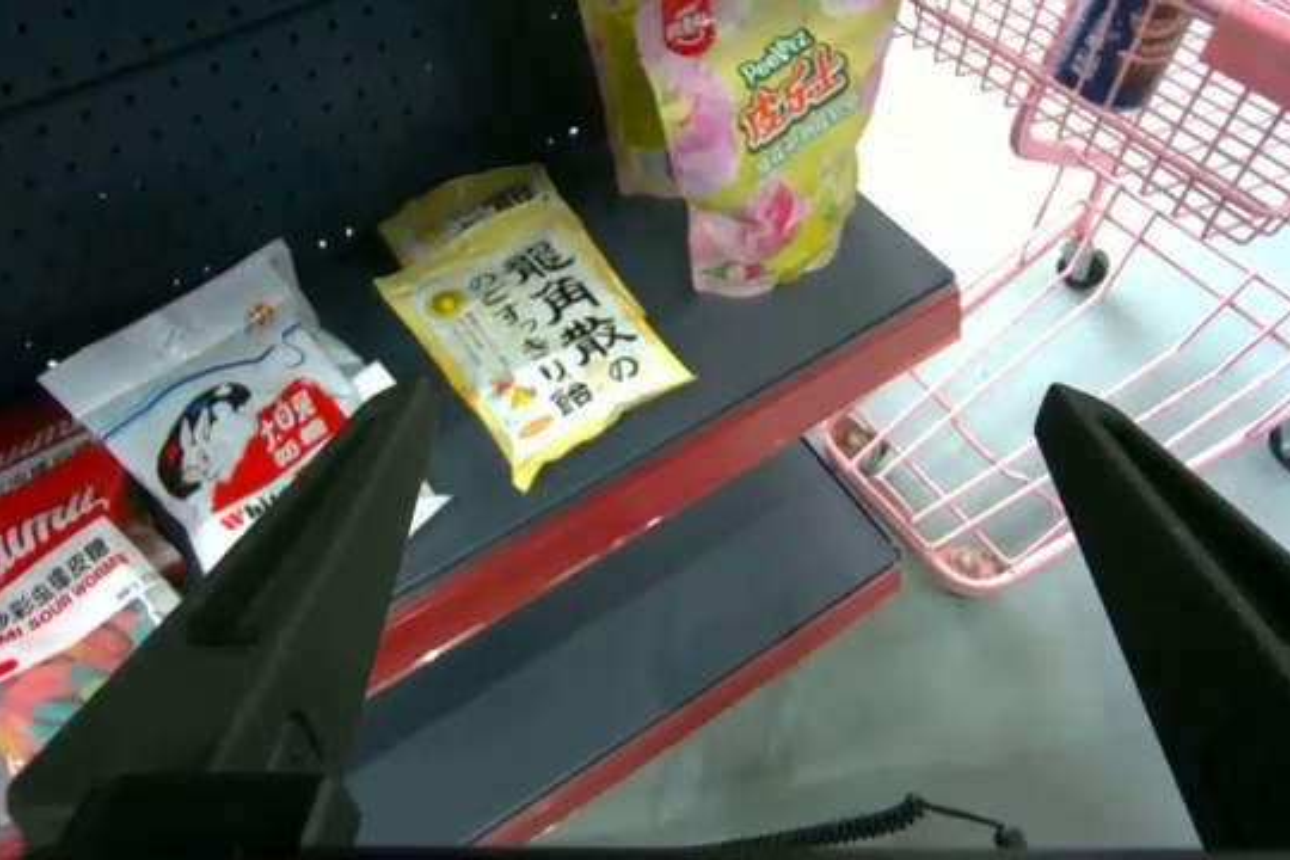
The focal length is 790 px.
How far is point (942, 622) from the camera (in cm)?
95.7
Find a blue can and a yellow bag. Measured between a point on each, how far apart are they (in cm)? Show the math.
Blue can: at (1095, 58), depth ≈ 49.1 cm
Yellow bag: at (517, 306), depth ≈ 51.8 cm
Offset across the image ≈ 39.5 cm
Depth offset = 51.8 - 49.1 = 2.7 cm
Total distance = √(offset across the image² + depth offset²) = √(39.5² + 2.7²) = 39.6 cm
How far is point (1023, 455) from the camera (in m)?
1.04
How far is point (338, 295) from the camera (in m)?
0.56
